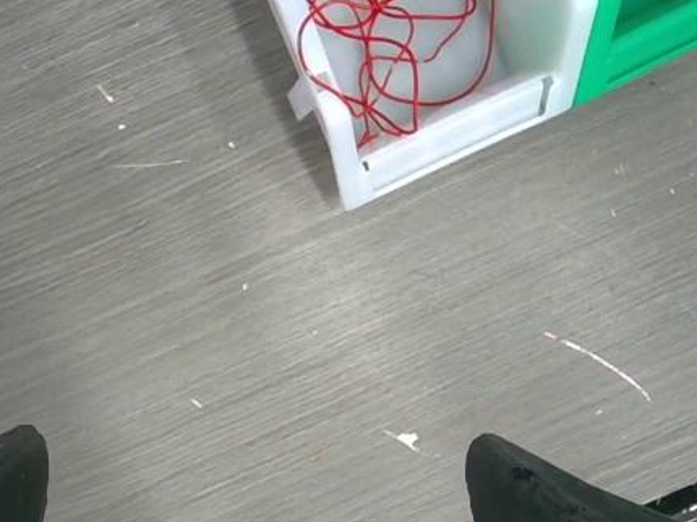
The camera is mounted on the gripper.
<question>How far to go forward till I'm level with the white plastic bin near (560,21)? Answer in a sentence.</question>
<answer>I'd say 0.214 metres.</answer>
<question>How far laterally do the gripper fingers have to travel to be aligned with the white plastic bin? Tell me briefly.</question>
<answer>0.127 metres right.</answer>
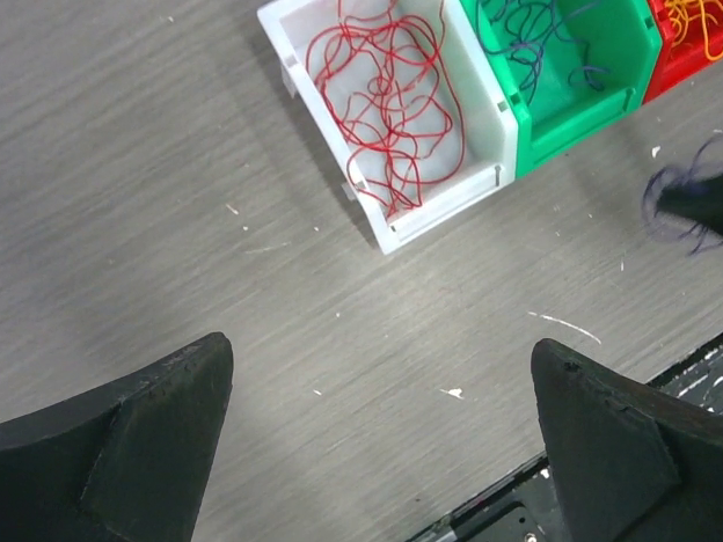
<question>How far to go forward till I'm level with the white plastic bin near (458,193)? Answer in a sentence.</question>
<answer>I'd say 0.212 metres.</answer>
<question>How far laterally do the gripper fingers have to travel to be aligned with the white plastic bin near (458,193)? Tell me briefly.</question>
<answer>0.056 metres right.</answer>
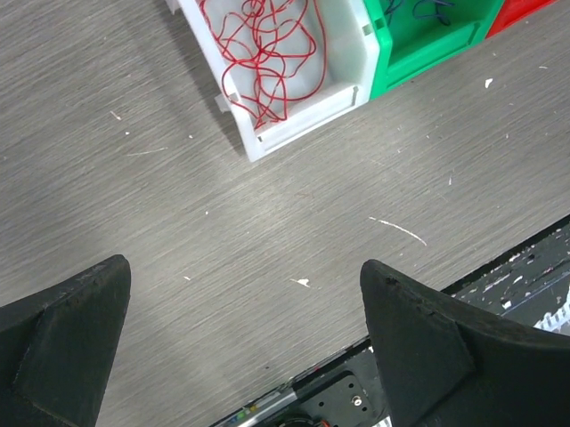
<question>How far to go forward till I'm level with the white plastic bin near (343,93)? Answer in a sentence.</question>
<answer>I'd say 0.205 metres.</answer>
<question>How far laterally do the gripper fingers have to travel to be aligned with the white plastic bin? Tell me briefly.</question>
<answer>0.081 metres right.</answer>
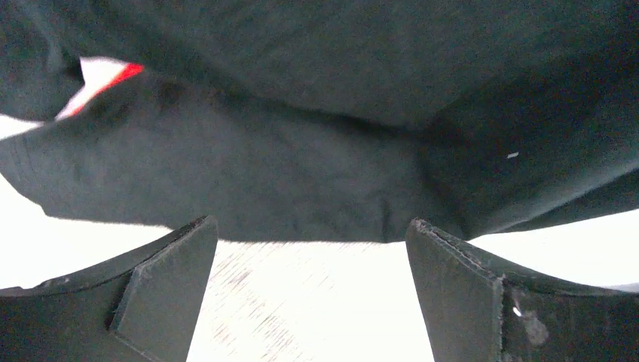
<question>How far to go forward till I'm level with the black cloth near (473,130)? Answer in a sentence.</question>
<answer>I'd say 0.041 metres.</answer>
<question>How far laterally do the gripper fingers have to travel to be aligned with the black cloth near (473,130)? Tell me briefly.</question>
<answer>0.081 metres right.</answer>
